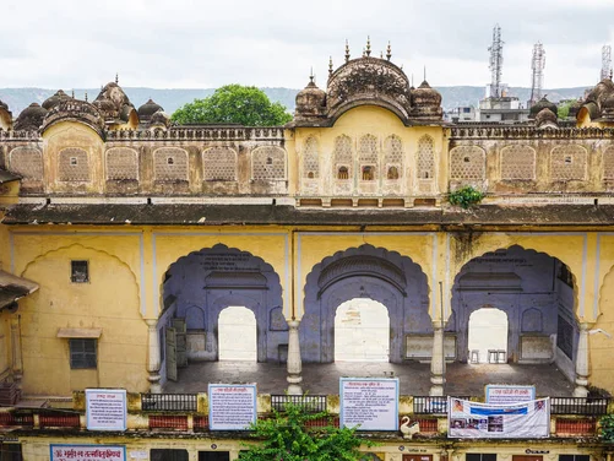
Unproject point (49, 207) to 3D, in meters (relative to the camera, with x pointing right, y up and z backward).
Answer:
(-6.09, 0.54, -16.38)

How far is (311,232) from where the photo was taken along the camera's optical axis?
16.1m

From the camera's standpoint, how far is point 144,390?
55.5 ft

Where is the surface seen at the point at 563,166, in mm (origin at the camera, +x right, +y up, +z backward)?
(5976, 1501, -16135)

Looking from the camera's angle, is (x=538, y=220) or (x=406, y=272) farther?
(x=406, y=272)

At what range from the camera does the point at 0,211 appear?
1641cm

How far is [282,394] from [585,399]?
6755 mm

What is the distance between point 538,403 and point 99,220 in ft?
34.3

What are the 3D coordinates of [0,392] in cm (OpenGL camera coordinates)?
(-706, -374, -1594)

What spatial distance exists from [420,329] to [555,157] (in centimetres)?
607

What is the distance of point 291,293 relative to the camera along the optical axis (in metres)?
16.2

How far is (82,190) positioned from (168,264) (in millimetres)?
2741

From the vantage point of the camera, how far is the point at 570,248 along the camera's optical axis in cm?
1606

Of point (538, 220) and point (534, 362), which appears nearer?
point (538, 220)

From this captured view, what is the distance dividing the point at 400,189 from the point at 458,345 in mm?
5688

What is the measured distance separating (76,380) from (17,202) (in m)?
4.54

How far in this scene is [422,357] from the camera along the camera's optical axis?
63.4ft

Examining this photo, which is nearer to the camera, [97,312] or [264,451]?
[264,451]

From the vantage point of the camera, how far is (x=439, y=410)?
14974mm

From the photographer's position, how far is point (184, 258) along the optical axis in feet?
63.0

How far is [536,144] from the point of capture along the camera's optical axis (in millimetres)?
16120
